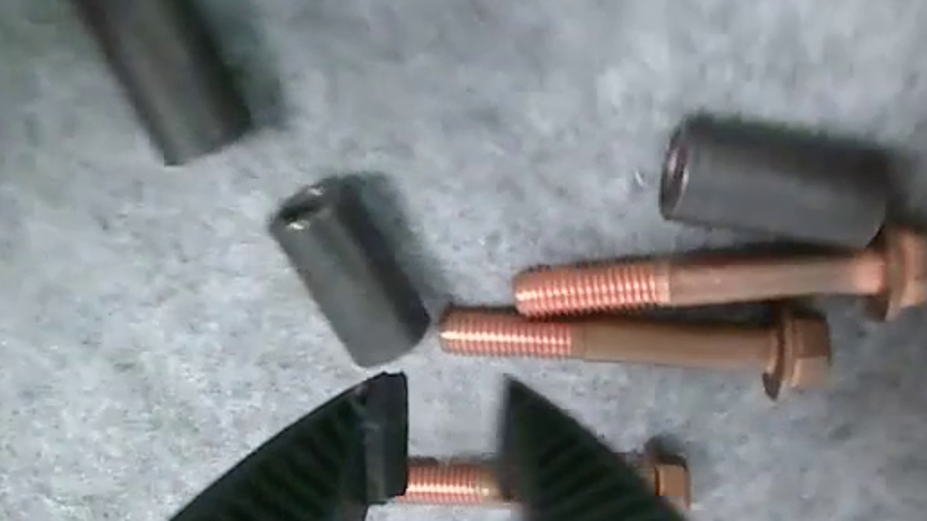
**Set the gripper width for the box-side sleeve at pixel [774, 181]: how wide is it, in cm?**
1.9 centimetres

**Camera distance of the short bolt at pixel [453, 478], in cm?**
18.7 centimetres

